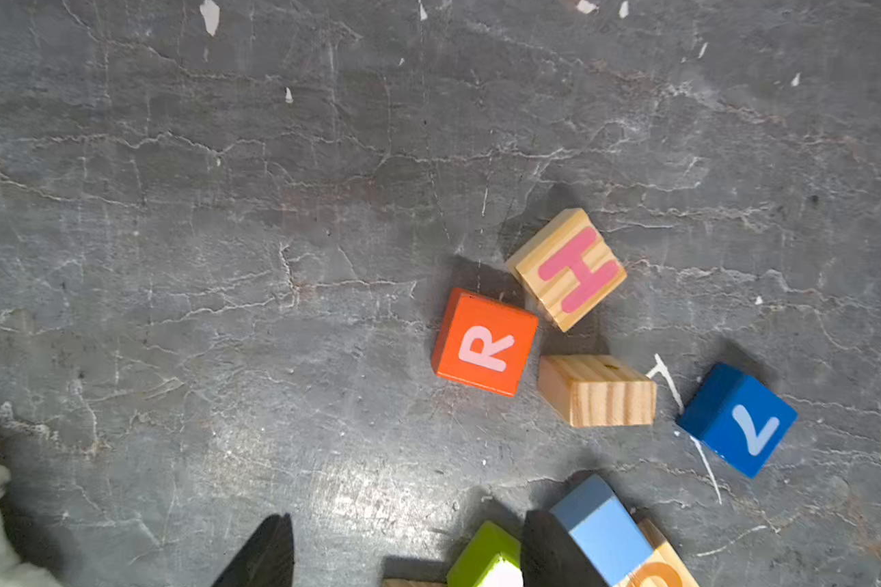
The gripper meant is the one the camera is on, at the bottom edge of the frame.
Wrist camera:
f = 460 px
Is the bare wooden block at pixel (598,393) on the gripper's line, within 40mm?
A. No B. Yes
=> A.
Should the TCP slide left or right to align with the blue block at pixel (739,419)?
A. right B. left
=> A.
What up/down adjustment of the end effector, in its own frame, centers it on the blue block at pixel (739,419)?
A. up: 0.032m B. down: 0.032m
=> B.
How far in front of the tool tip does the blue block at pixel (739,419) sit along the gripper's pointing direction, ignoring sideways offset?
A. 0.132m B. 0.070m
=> B.
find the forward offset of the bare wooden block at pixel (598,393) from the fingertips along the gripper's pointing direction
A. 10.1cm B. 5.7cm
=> B.
